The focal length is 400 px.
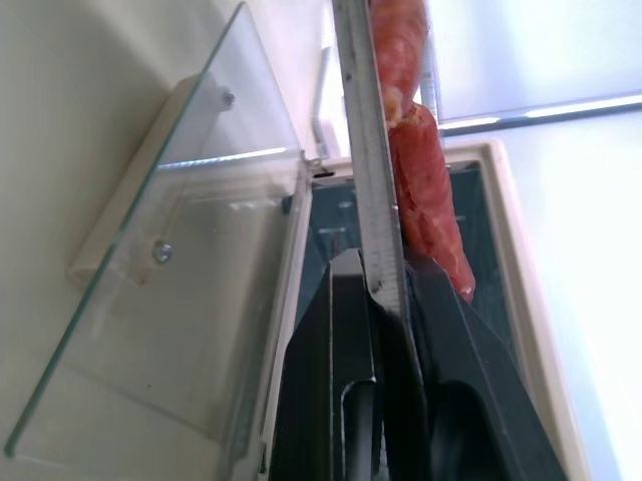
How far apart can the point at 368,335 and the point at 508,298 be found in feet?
0.642

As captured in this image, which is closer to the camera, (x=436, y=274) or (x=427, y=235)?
(x=436, y=274)

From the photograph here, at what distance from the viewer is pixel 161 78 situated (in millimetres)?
225

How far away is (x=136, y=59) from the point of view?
208mm

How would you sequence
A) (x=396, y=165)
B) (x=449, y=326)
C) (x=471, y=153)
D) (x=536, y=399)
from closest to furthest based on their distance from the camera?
(x=449, y=326), (x=396, y=165), (x=536, y=399), (x=471, y=153)

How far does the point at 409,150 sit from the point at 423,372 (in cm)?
5.1

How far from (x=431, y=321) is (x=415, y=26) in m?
0.078

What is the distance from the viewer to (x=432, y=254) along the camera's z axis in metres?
0.097

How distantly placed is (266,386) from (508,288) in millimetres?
151

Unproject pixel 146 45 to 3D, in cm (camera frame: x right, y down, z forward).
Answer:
(-9.4, -10.8, 21.7)

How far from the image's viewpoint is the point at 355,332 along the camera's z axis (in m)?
0.061

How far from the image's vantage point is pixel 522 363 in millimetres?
205

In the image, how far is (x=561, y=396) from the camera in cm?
18.7

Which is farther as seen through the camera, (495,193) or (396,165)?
(495,193)

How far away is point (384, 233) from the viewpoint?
6.7 cm

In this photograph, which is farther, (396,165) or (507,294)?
(507,294)

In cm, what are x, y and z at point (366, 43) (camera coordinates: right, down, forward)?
(0.9, -3.7, 7.3)

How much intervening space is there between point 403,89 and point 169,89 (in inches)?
7.20

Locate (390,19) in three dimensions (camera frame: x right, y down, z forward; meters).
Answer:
(0.018, -0.052, 0.093)

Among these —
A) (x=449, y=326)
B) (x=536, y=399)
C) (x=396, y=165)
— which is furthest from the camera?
(x=536, y=399)

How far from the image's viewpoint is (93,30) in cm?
18.1

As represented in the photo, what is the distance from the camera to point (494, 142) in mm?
283

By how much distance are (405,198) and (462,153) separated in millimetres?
232
